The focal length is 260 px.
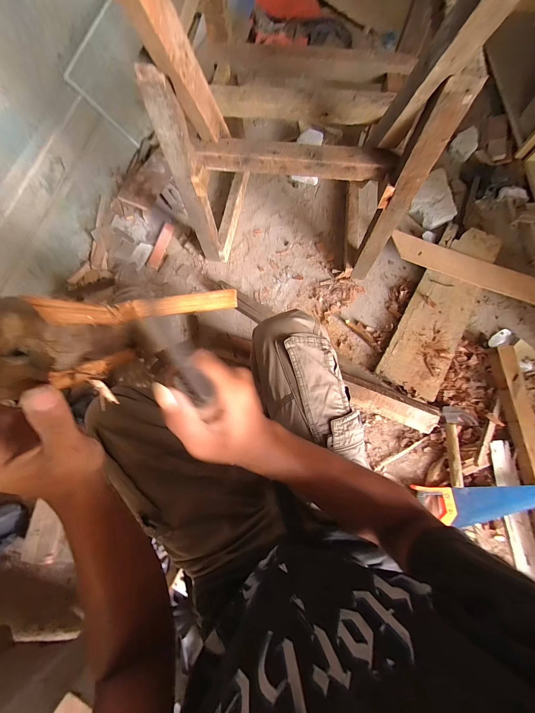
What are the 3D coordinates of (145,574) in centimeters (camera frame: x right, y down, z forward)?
(-13.3, 23.6, 28.7)

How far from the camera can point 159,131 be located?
21.83 inches

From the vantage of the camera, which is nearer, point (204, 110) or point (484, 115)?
point (204, 110)

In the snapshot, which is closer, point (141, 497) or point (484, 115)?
point (141, 497)

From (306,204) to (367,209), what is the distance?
0.787ft

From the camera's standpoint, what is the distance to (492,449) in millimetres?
761

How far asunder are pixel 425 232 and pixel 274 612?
45.62 inches

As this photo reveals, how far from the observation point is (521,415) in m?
0.74

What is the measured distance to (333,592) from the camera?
0.27m

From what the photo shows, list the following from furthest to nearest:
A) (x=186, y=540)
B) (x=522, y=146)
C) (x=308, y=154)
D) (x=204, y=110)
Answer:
(x=522, y=146) → (x=308, y=154) → (x=204, y=110) → (x=186, y=540)

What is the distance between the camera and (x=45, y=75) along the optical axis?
33.62 inches

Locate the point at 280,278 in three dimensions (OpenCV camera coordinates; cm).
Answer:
(4.8, -28.0, 94.9)

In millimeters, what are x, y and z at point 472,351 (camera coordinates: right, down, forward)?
(644, -14, 832)

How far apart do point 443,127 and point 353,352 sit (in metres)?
0.55

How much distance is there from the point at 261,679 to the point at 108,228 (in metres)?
1.21

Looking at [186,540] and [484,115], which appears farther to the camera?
[484,115]

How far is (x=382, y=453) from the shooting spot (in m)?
0.78

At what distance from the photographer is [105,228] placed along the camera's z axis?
98.3 cm

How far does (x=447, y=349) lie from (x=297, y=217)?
715mm

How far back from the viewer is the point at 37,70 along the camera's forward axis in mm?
840

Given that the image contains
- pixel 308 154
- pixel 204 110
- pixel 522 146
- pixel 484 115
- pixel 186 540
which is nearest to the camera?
pixel 186 540

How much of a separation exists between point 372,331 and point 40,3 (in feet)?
4.95

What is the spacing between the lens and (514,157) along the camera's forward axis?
1.04 meters
